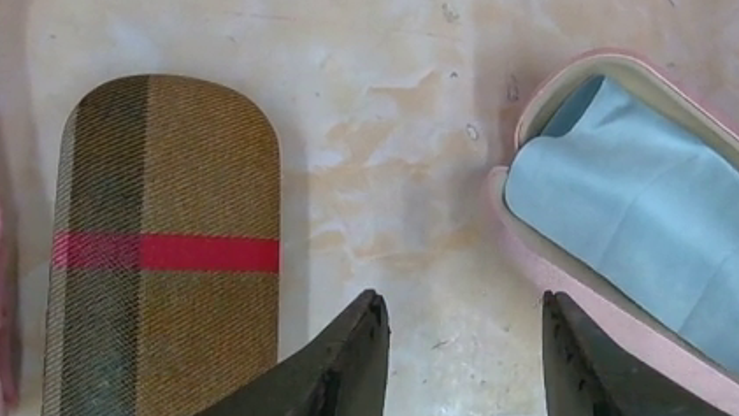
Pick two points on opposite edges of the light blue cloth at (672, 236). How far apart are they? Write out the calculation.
Physical span ≈ 6.3 cm
Opposite edges: (628, 296), (727, 162)
Span in the image = √((727 - 628)² + (296 - 162)²) = 167 px
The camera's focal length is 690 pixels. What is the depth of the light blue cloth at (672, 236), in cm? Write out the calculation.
Distance from the camera = focal length · physical span / span in the image = 690 · 6.3 / 167 = 26.0 cm
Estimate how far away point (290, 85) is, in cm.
23.8
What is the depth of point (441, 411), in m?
0.248
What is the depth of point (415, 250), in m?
0.249
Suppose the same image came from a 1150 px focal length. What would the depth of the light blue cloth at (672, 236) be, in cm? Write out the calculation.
Distance from the camera = focal length · physical span / span in the image = 1150 · 6.3 / 167 = 43.4 cm
